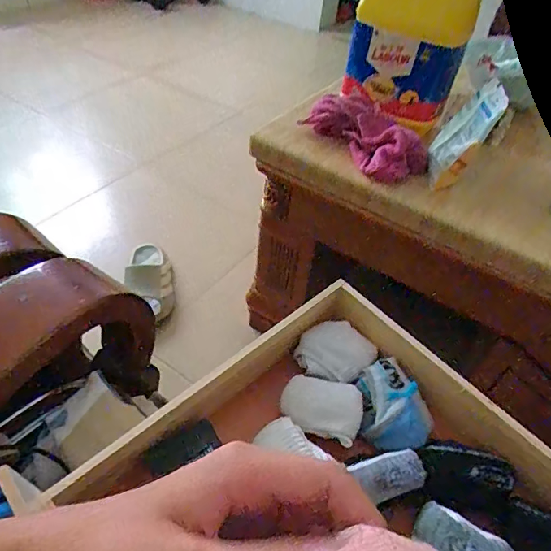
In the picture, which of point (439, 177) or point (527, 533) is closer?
point (527, 533)

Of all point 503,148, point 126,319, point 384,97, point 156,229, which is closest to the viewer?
point 126,319

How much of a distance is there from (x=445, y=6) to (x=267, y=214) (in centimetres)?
51.3

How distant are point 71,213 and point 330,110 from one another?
1.15 metres

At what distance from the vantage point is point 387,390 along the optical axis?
0.49 m

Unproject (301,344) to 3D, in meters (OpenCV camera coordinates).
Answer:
(0.030, 0.083, 0.540)

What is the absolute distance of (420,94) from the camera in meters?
0.85

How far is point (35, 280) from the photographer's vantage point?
580 millimetres

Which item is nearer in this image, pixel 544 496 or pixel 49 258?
pixel 544 496

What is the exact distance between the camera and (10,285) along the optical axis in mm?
574

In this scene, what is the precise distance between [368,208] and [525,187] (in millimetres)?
298

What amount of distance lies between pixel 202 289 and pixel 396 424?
1143mm

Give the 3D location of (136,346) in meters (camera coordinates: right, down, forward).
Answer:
(-0.196, 0.100, 0.638)

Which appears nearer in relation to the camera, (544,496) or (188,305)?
(544,496)

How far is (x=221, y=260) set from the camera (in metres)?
1.64

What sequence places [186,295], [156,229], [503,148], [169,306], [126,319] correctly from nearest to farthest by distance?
[126,319], [503,148], [169,306], [186,295], [156,229]

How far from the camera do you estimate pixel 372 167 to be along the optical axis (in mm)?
808

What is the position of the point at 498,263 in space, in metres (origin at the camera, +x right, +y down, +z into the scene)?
(0.361, -0.019, 0.742)

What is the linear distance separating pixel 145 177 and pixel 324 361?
1537 millimetres

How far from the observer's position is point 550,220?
78.3 cm

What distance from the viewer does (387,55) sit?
843 millimetres

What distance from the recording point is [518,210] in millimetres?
799

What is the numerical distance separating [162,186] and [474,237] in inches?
53.21
